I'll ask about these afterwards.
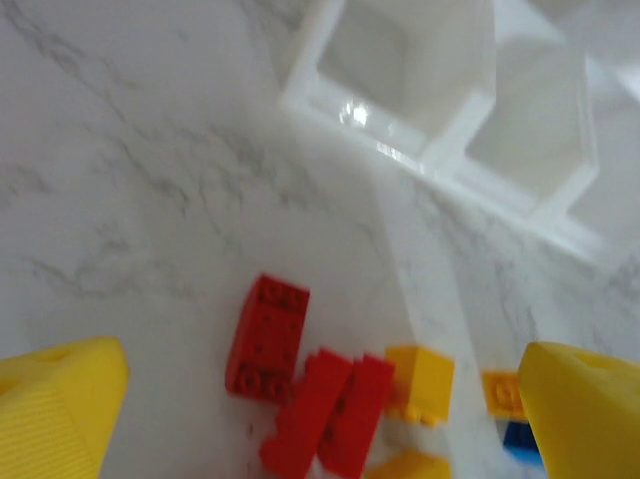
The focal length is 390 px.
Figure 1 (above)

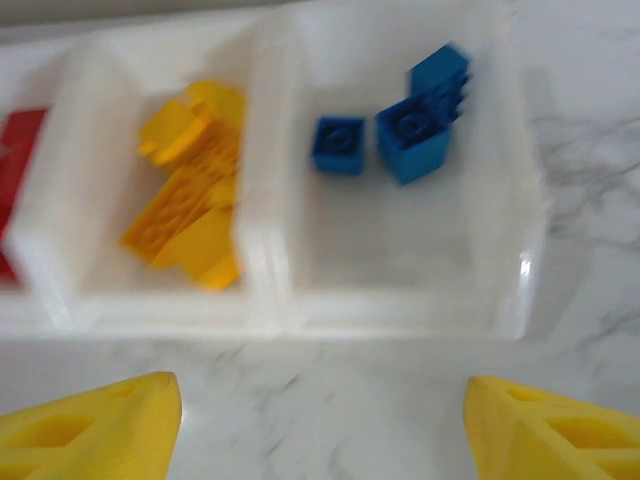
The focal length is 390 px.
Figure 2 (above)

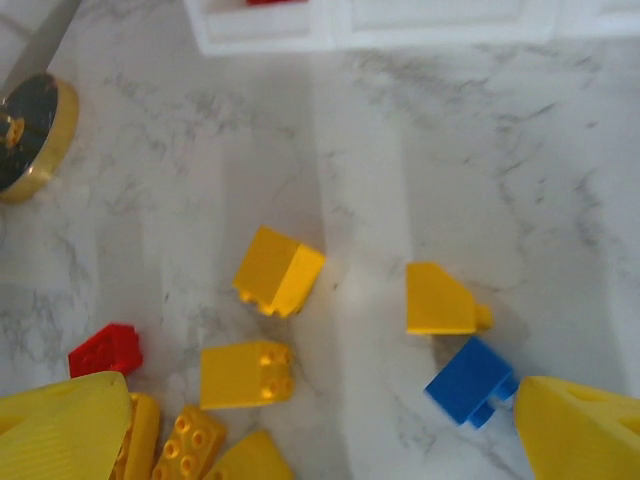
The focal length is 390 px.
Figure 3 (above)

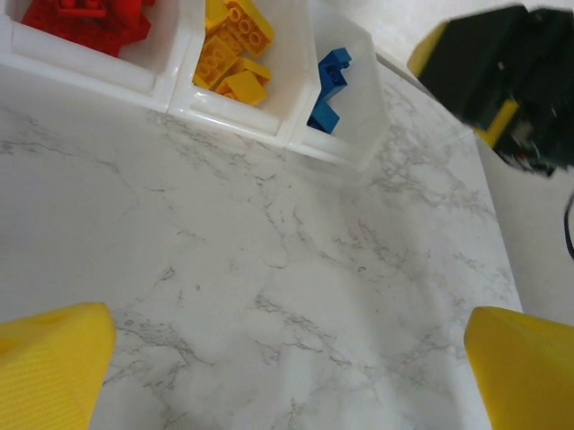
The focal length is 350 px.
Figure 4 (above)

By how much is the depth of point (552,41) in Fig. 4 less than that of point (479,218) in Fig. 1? 7.0 inches
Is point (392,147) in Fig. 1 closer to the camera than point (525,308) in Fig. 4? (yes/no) Yes
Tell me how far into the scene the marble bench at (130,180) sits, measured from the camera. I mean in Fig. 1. ~8.3 inches
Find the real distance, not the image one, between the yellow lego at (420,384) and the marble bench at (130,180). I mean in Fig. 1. ~7.9 inches
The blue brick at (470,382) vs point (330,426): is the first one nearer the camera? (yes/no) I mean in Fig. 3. Yes
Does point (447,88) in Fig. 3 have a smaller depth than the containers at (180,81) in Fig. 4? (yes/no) Yes
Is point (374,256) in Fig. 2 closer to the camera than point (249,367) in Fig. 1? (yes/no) No
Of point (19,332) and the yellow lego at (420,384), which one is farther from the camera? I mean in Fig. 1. The yellow lego at (420,384)
